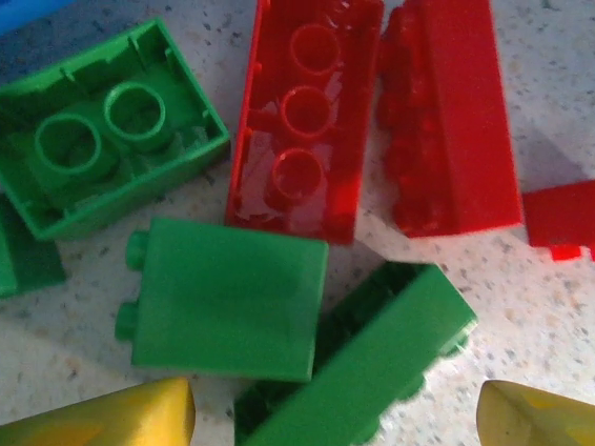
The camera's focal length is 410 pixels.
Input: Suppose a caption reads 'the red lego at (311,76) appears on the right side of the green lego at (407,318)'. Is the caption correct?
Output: No
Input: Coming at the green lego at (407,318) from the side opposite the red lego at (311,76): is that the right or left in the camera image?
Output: Right
